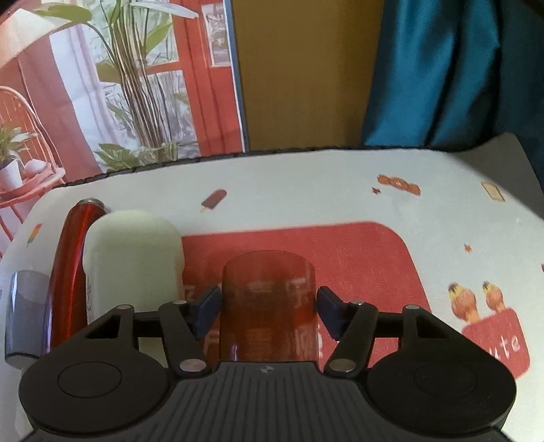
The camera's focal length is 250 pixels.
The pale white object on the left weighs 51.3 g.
1. camera-to-surface at 411,73 minus camera-to-white cup near 132,258? I need it in cm.
about 10.4 cm
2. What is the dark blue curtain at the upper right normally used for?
A curtain is normally used to cover a window and block light or give privacy.
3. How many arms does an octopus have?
An octopus has eight arms.
4. What's the depth to the glossy red cup near 69,271? I need it in cm.
about 17.9 cm
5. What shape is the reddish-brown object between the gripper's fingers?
It is roughly cylindrical with a flat top.
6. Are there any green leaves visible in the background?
Yes, there are green leaves in the background.
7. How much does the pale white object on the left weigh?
It weighs 51.3 g.
8. What's the distance to the printed backdrop near 119,85 from the camera position? I need it in cm.
about 41.0 cm
